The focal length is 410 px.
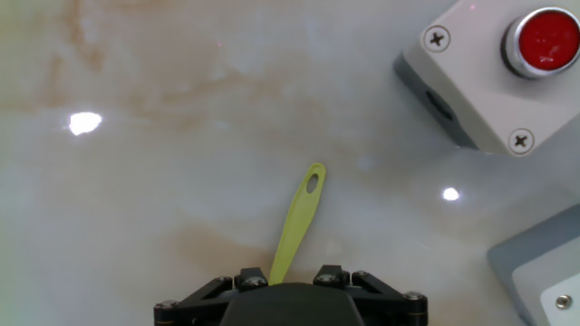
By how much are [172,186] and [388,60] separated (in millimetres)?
168

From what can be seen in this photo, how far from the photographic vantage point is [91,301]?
0.983 feet

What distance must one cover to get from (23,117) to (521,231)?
0.350 m

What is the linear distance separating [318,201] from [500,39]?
0.473ft

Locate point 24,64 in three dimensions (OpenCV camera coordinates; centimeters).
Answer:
(-18.8, -7.3, 28.5)

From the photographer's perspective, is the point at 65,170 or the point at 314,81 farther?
the point at 65,170

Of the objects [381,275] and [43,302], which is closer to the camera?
[381,275]

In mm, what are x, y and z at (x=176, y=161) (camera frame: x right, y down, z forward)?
(-81, -5, 284)

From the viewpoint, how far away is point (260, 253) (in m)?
0.286

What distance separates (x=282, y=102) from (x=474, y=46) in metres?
0.127

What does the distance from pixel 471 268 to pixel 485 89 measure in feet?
0.463

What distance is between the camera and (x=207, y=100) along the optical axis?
0.911 feet

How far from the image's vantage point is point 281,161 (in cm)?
27.8

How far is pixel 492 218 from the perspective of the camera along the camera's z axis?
27.1 cm

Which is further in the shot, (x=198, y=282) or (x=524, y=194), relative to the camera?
(x=198, y=282)

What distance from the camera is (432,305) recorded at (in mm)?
280

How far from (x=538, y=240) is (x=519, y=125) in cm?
10.2

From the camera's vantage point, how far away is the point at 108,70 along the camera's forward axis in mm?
281

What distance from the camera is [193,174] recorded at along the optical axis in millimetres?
284

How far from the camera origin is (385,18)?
263mm

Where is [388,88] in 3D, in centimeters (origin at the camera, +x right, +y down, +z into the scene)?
(6.2, -5.2, 26.7)
